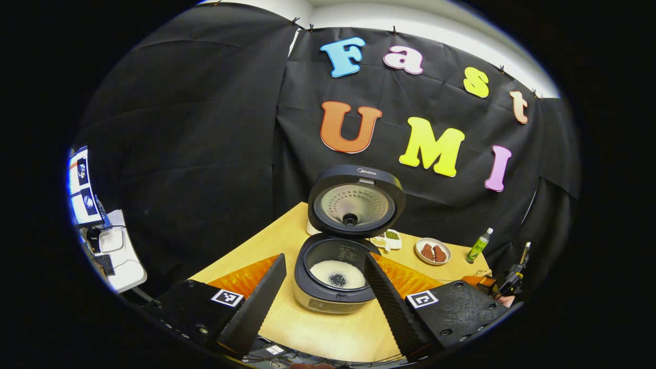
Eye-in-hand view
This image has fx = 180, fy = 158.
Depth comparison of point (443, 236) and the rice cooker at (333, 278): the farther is point (443, 236).
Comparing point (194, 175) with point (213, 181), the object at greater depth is point (213, 181).
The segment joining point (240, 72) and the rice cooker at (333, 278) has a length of 1.038 m.
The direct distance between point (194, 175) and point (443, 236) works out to 1.360 m.
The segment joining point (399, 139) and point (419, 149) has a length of 0.120 m.
